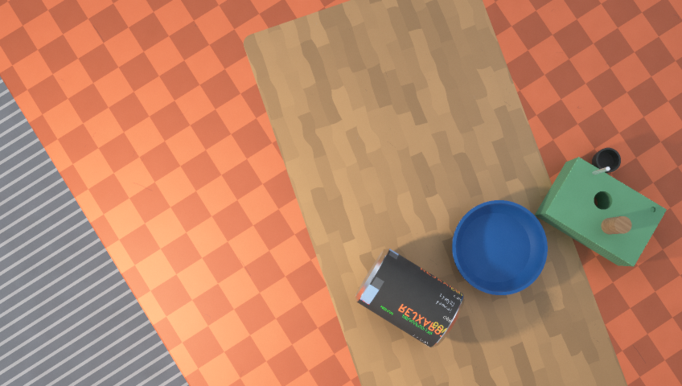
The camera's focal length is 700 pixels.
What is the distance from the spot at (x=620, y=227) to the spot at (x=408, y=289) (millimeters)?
246 millimeters
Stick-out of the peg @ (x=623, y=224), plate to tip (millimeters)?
41 millimeters
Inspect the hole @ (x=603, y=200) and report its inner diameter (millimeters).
22 millimeters
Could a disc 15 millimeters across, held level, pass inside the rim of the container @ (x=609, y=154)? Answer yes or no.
yes
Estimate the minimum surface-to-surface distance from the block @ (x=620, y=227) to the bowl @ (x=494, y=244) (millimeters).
8 millimeters
